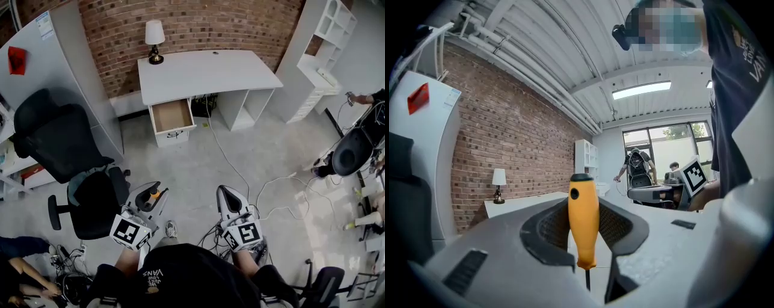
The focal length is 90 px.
> Which is further into the scene, the screwdriver at pixel (583, 228) or pixel (538, 140)?
[a] the screwdriver at pixel (583, 228) [b] pixel (538, 140)
b
> How far into the scene is pixel (539, 194), counting from the camera?
[a] 2.3 ft [b] 8.4 ft [c] 4.4 ft
c
> Q: distance between pixel (539, 194) and the screwdriver at pixel (583, 228)?
[a] 27.6 ft [b] 9.1 ft [c] 15.8 ft [d] 5.2 ft
d
> I'd like to know the distance between pixel (583, 120) and pixel (583, 164).
[a] 8.3 ft [b] 16.9 ft [c] 4.1 ft
c
